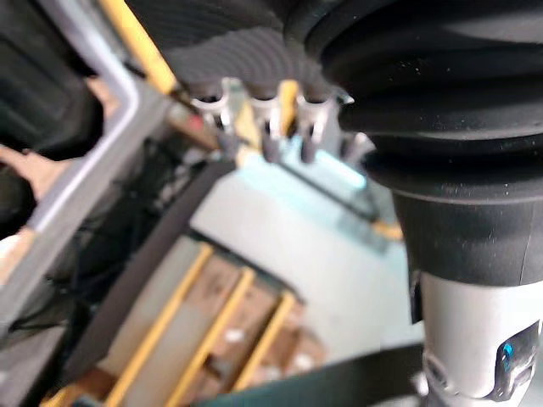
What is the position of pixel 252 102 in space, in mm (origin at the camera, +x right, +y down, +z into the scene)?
(-13, -53, 124)

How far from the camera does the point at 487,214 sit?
73 millimetres

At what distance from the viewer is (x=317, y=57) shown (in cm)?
6.7

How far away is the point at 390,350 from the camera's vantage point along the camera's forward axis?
0.683ft

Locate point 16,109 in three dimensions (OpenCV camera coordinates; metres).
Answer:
(-0.282, -0.110, 0.273)

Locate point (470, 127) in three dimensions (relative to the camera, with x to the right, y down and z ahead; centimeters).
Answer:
(4.6, -2.0, 6.2)

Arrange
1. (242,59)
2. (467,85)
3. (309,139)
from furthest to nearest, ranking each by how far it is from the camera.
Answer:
(309,139)
(242,59)
(467,85)

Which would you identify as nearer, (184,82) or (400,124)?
(400,124)

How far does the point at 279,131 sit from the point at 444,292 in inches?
4.95

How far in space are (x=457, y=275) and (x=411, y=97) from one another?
0.06 meters

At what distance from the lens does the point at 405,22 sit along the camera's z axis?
0.06m

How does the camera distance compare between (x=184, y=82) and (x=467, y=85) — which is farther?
(x=184, y=82)

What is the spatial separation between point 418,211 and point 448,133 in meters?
0.03

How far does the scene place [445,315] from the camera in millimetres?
104

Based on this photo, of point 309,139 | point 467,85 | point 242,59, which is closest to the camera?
point 467,85

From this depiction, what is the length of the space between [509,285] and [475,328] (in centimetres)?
2.7

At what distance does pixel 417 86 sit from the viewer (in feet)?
0.22

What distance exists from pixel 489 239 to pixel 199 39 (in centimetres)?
10.5

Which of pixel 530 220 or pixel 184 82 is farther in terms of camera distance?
pixel 184 82

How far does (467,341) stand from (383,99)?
0.10m

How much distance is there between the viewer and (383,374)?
0.624ft

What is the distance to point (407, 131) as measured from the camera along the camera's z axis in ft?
0.23

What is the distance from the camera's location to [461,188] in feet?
0.23
